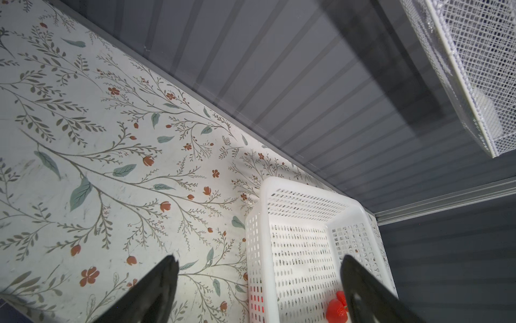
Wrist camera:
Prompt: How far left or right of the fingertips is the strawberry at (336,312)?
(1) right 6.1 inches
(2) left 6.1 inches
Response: (1) right 6.1 inches

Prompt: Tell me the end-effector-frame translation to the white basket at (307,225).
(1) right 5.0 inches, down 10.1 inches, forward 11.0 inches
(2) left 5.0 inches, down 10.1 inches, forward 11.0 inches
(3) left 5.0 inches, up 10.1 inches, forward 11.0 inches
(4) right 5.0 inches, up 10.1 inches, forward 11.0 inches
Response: (1) right 5.0 inches, down 10.1 inches, forward 11.0 inches

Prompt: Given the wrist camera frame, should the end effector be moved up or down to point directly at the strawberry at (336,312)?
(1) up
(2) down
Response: (2) down

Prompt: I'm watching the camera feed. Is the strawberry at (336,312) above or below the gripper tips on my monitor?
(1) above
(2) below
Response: (2) below

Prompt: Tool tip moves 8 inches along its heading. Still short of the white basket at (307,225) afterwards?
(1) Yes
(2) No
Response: (1) Yes

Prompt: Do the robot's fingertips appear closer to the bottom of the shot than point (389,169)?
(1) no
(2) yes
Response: (2) yes

